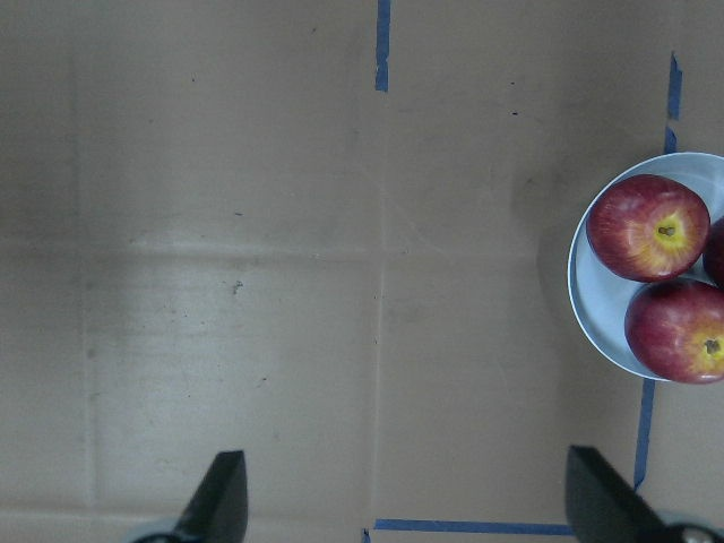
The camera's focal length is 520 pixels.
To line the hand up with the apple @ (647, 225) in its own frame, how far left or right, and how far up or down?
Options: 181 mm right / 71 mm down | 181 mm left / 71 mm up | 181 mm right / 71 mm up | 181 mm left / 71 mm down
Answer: 181 mm right / 71 mm up
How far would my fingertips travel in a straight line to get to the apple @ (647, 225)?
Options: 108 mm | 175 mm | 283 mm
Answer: 283 mm
